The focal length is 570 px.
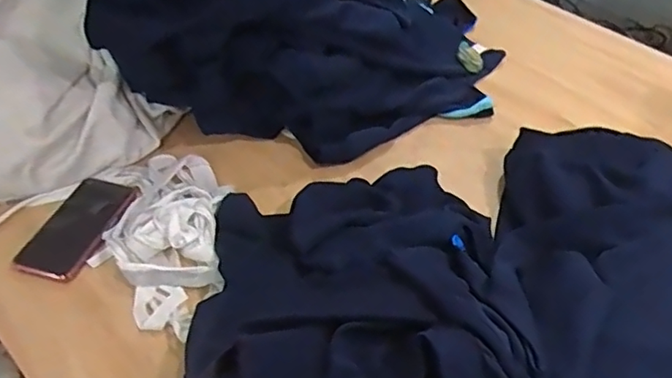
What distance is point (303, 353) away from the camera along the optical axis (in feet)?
1.598

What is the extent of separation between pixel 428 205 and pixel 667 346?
0.979 feet

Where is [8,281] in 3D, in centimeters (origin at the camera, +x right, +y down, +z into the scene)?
(-39.5, 11.3, 69.0)

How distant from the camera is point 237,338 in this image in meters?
0.510

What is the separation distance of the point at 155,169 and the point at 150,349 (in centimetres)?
28.5

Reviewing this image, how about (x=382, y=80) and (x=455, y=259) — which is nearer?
(x=455, y=259)

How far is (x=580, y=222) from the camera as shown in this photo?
2.074ft

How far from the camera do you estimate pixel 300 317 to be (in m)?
0.526

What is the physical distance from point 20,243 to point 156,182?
18.0 cm

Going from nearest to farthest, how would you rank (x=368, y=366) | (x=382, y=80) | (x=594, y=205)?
1. (x=368, y=366)
2. (x=594, y=205)
3. (x=382, y=80)

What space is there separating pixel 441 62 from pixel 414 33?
0.065m

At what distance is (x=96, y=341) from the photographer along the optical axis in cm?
61.4

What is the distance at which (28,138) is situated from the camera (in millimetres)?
708

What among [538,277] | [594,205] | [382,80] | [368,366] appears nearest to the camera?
[368,366]

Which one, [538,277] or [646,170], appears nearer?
[538,277]

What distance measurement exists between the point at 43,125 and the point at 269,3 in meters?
0.322

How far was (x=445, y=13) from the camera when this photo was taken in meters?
1.136

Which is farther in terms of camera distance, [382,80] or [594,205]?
[382,80]

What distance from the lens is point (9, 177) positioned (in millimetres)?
714

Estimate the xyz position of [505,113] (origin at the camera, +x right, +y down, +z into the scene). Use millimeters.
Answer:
(279, -122, 942)

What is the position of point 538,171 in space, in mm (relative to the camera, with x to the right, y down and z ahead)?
(256, -21, 719)

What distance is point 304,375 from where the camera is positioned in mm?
464

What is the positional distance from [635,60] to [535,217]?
0.608 m
